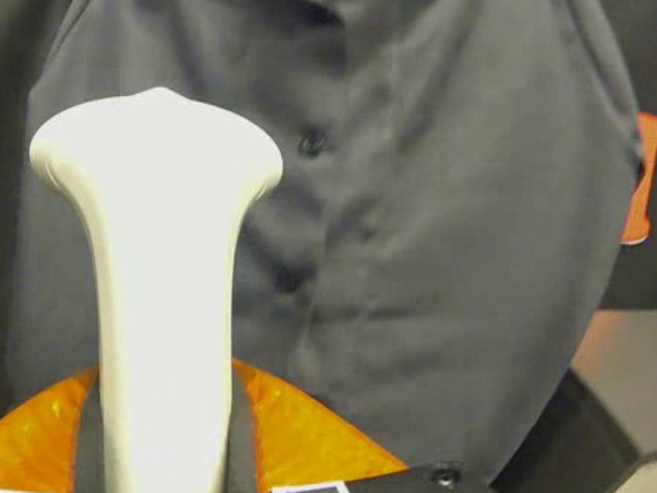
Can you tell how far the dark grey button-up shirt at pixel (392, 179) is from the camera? About 30.8 centimeters.
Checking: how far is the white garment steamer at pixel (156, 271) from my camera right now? About 11.9 centimeters.
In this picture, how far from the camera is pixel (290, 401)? About 12.4 centimeters.
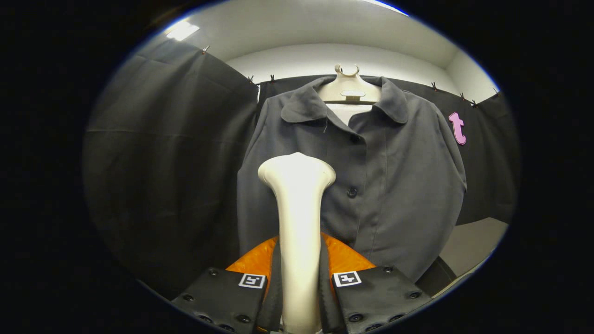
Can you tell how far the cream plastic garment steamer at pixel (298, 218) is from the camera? About 11.6 centimeters.
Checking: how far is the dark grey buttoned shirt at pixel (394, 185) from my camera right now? About 22.0 centimeters.
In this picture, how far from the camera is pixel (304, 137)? About 26.8 centimeters.
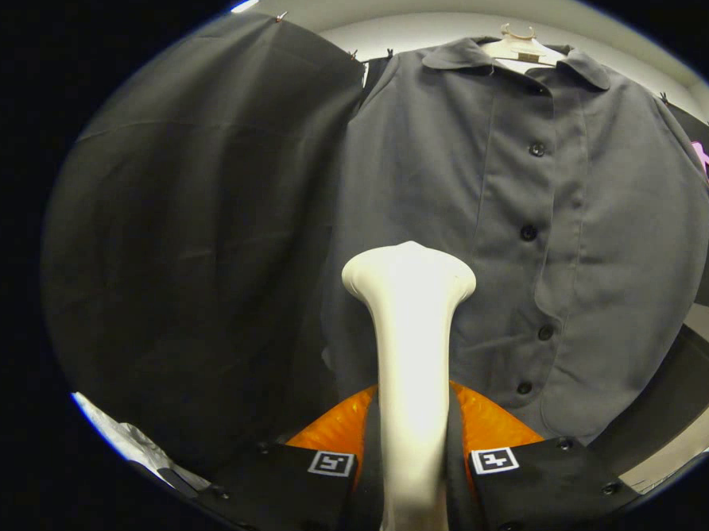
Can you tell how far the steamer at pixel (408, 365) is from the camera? About 11.3 centimeters.
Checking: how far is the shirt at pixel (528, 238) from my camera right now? About 20.1 centimeters.
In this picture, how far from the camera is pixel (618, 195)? About 14.6 centimeters.
